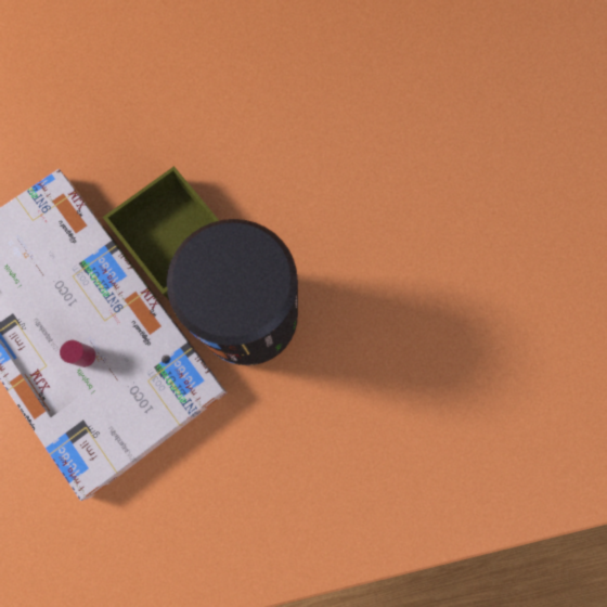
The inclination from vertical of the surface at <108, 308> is 90 deg.
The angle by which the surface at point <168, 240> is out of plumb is 90 deg.
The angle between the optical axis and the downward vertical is 13 deg.
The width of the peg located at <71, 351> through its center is 15 mm.
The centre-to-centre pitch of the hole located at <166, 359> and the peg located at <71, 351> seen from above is 57 mm.
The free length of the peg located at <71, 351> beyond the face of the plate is 25 mm.
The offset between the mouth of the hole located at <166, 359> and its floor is 7 mm.
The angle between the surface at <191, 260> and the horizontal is 0 deg.
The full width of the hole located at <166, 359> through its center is 7 mm.
